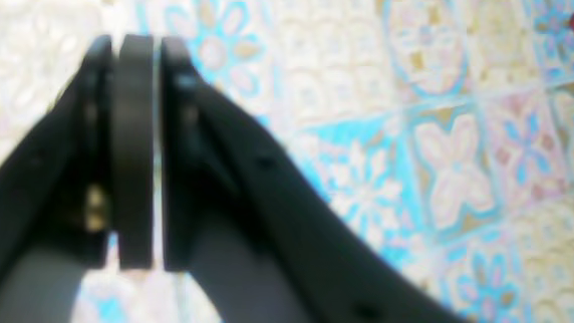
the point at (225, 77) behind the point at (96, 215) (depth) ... 187 mm
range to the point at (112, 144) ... 89 mm
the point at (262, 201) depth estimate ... 76 mm
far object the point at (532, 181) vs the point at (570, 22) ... the point at (570, 22)
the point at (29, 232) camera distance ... 65 mm
